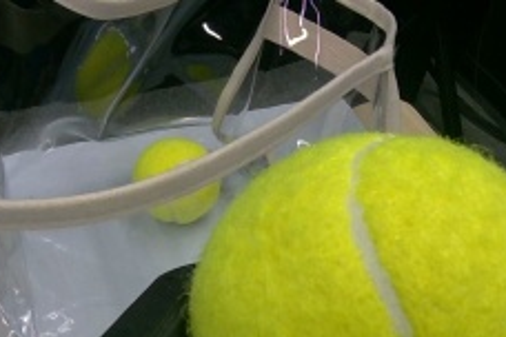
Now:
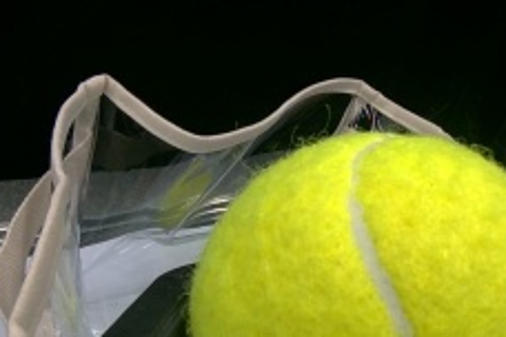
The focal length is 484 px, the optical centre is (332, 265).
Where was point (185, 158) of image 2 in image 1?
[92, 26]
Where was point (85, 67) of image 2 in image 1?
out of view
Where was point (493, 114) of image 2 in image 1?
[464, 22]
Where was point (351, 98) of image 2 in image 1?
out of view
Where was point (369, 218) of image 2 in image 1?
moved
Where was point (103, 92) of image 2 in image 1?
out of view
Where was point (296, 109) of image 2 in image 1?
out of view
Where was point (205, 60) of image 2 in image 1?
out of view
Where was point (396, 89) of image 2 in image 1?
out of view
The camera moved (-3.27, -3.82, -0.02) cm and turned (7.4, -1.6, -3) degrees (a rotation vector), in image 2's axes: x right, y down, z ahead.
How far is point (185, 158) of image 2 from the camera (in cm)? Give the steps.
Same point in image 1: (92, 26)
Lens distortion: small
With the camera's turn undone = (92, 26) rotated by (-7.4, 1.6, 3) degrees = (131, 91)
Shift in y = 91 − 158 = -67 px
Pixels from centre = 91 − 265 = -174 px
Depth = (focal length × move down − pixels from centre × move ahead) / shift = (484 × (-3.82) − (-174) × (-0.02)) / (-67) = (-1848.88 − 3.48) / (-67) = -1852.36 / (-67) = 27.6 cm
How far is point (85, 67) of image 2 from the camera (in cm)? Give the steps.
Same point in image 1: out of view, so can't triangulate
Depth by eye ≈ 102.2 cm
